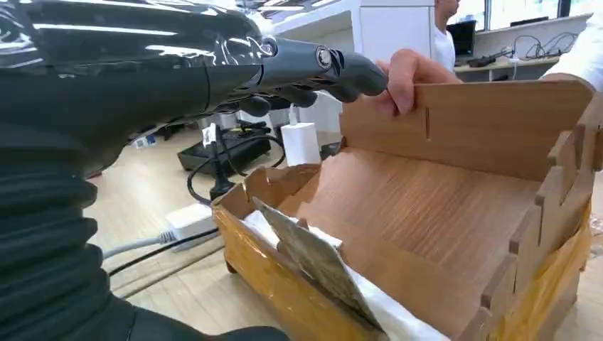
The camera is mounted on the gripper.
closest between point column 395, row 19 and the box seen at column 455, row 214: box seen at column 455, row 214
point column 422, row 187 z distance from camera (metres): 0.226
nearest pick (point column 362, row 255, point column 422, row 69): point column 362, row 255
